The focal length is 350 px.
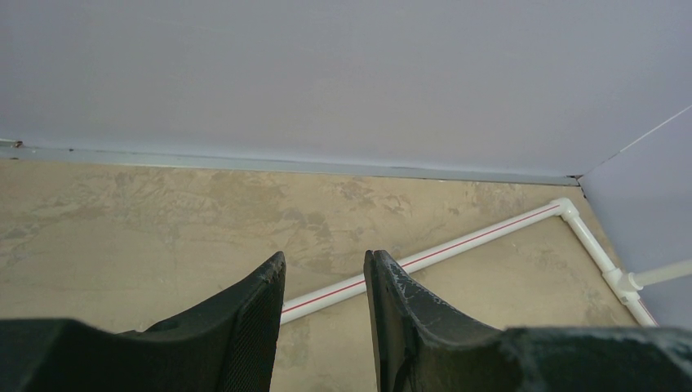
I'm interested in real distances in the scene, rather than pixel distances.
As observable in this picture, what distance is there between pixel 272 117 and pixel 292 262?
214mm

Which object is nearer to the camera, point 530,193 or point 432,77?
point 432,77

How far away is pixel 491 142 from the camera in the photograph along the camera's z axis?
676mm

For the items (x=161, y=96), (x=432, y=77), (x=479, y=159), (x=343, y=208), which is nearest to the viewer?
(x=161, y=96)

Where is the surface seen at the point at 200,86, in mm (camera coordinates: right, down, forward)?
(-192, -144, 444)

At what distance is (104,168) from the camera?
19.03 inches

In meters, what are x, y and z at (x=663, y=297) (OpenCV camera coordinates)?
(0.655, 0.206, 0.729)

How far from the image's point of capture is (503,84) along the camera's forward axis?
0.54m

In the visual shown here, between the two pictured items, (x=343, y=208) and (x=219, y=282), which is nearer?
(x=219, y=282)

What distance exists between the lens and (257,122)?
52.0 cm

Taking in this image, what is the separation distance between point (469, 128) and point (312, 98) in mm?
295

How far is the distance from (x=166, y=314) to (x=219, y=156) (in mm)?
250

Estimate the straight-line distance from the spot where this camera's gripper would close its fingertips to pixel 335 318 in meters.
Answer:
0.37

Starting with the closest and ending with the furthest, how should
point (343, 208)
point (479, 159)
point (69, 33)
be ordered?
point (69, 33)
point (343, 208)
point (479, 159)

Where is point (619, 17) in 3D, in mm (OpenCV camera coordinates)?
(359, -243, 464)

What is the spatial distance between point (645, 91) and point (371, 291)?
2.433 ft

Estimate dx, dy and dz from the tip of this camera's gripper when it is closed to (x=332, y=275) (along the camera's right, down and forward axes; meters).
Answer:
(-0.020, 0.087, 0.370)

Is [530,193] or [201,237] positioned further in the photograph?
[530,193]

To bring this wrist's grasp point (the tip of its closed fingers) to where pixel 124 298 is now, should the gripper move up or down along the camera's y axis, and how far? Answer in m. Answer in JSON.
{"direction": "down", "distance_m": 0.093}

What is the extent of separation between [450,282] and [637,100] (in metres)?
0.49

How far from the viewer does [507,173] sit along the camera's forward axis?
2.568ft

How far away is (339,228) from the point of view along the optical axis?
0.56 meters

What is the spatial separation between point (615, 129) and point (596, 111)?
117 mm

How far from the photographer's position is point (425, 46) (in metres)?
0.45

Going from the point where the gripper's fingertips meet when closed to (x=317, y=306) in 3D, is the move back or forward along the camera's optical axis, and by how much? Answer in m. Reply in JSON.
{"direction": "forward", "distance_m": 0.317}

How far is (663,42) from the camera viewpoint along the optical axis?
523 mm

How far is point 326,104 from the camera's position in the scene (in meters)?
0.51
